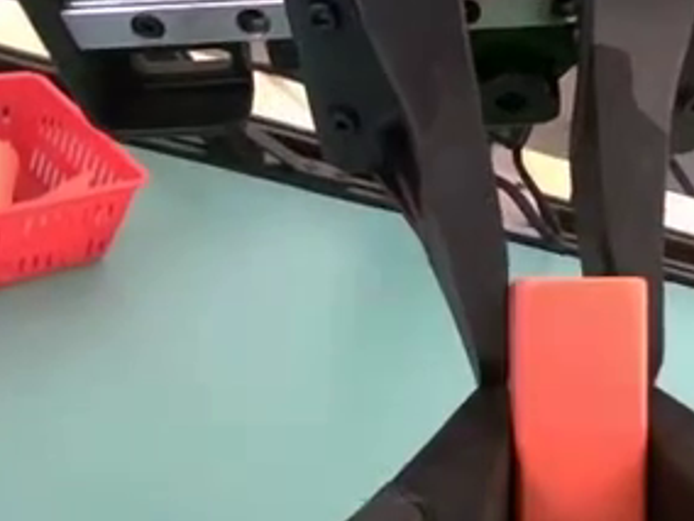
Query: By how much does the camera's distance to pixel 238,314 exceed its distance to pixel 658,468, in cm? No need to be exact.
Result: 35
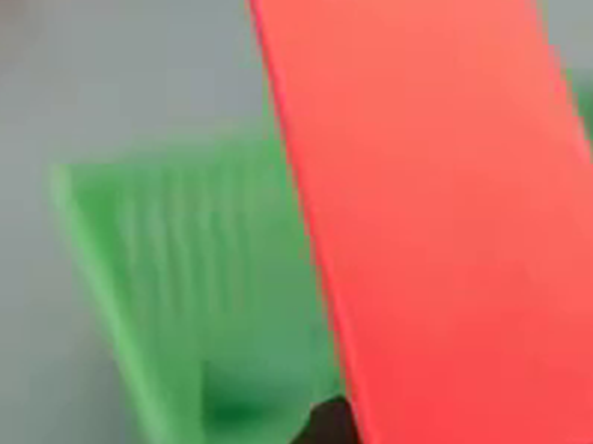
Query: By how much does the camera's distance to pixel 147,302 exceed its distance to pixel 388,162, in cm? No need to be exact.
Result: 17
